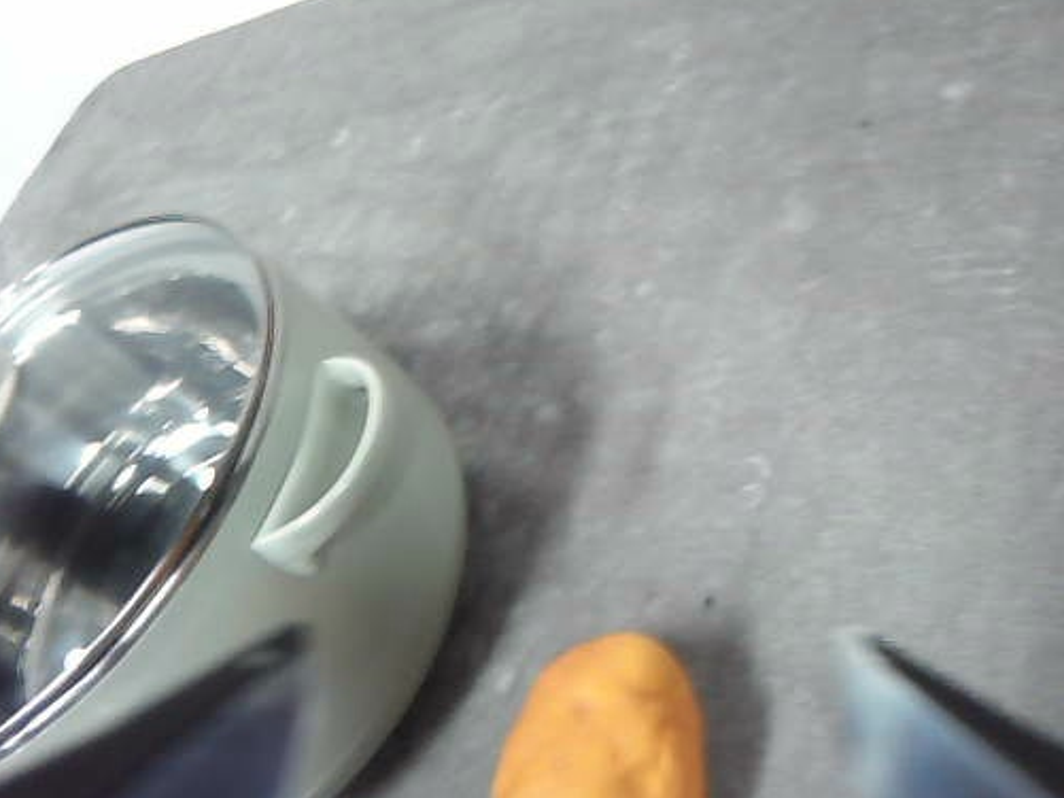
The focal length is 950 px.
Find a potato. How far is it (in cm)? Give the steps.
Pixel: (604, 775)
Edges: (498, 764), (707, 784)
Apparent size = √((707 - 498)² + (784 - 764)²) = 210 px
Physical size ≈ 6.5 cm
Depth = focal length · physical size / apparent size = 950 · 6.5 / 210 = 29.4 cm
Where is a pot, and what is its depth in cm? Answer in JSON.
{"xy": [385, 552], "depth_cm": 34.4}
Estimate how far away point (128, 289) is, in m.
0.416
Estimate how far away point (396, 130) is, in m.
0.645
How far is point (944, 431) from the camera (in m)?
0.343
